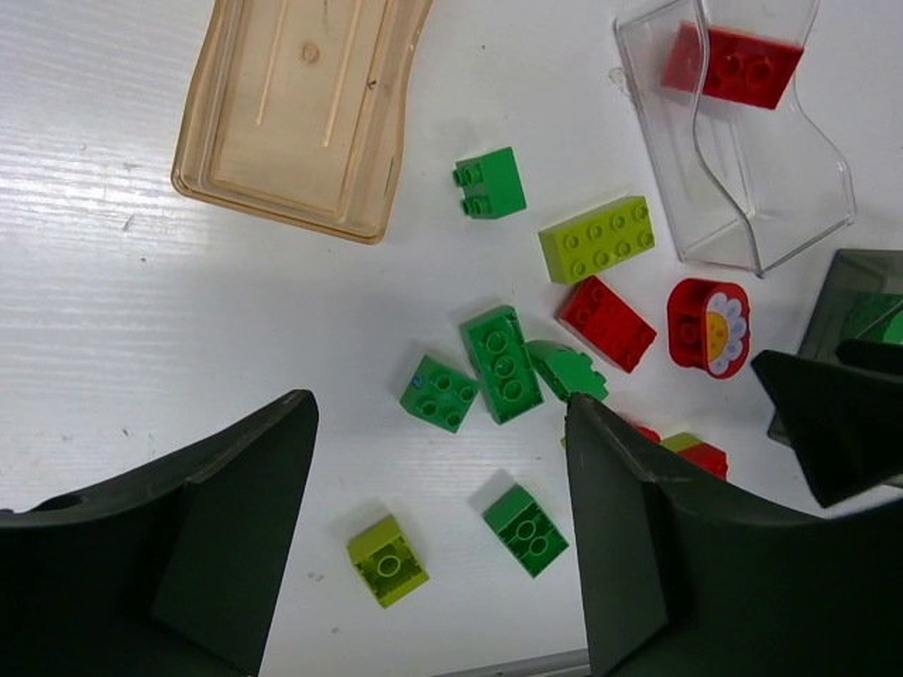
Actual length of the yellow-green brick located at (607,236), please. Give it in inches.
2.7 inches
